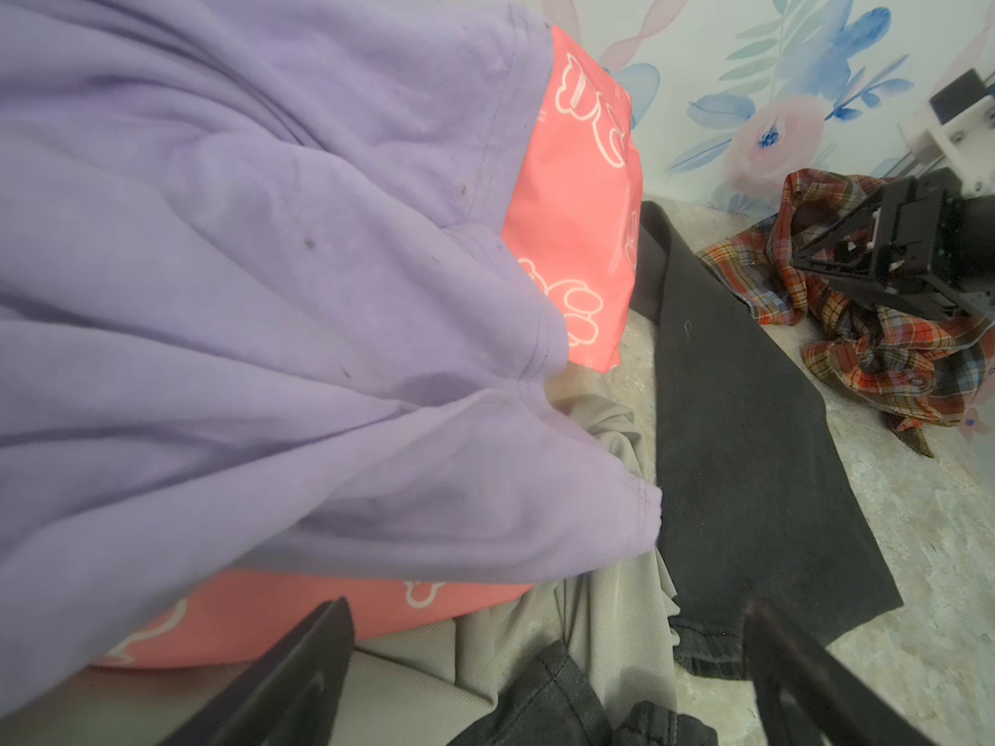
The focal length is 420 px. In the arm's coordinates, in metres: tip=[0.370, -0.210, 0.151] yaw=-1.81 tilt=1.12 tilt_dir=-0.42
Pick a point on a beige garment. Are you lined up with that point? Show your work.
Beige garment: pixel (610, 452)
Going straight down, the gripper lands at: (452, 662)
Gap right in the picture: about 0.074 m
Gap up in the picture: about 0.093 m
Picture right, in the arm's axes = (cos(yaw), sin(yaw)) = (cos(-1.81), sin(-1.81)) = (-0.237, -0.972)
Picture up, in the arm's axes = (-sin(yaw), cos(yaw)) = (0.972, -0.237)
Move = gap right * picture right + gap up * picture up = 0.074 * (-0.237, -0.972) + 0.093 * (0.972, -0.237) = (0.073, -0.094) m
New position = tip + move = (0.370, -0.210) + (0.073, -0.094) = (0.443, -0.304) m
Distance to move = sqrt(0.073^2 + (-0.094)^2) = 0.119 m
Lined up (within 0.02 m)? 0.119 >= 0.02, so no
